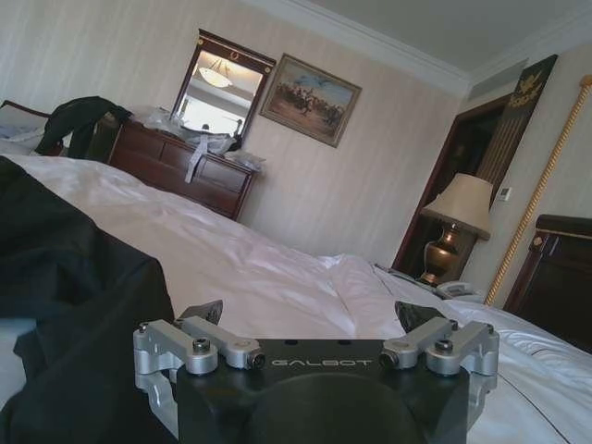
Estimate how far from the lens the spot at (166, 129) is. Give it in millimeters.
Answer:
The spot at (166, 129) sits about 3018 millimeters away.
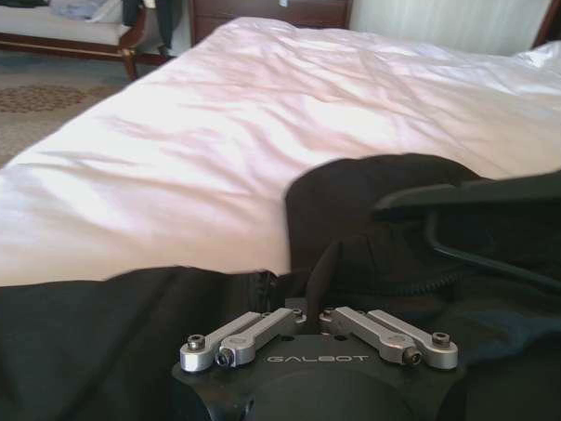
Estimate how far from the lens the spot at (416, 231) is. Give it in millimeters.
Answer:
The spot at (416, 231) sits about 244 millimeters away.
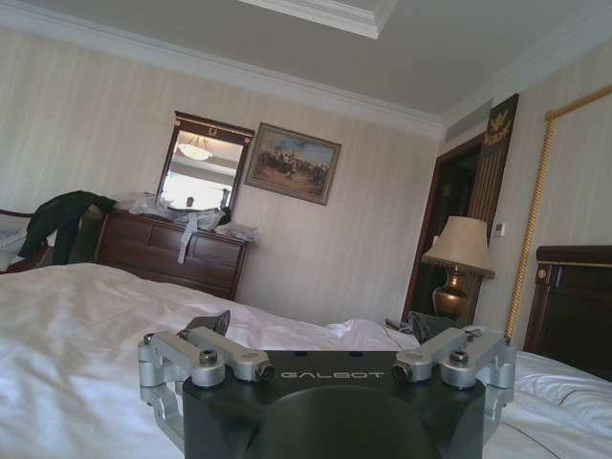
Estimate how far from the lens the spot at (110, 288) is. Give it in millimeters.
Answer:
The spot at (110, 288) sits about 1271 millimeters away.
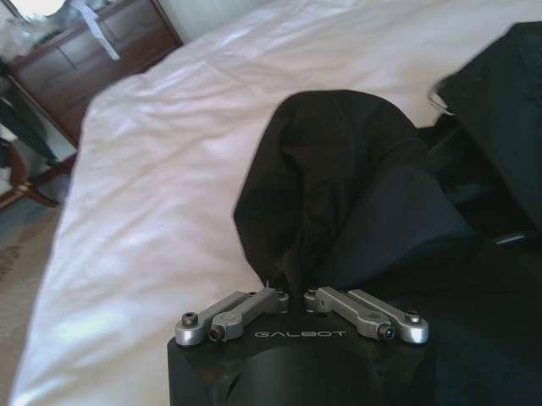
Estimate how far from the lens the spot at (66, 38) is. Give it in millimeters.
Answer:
The spot at (66, 38) sits about 2298 millimeters away.
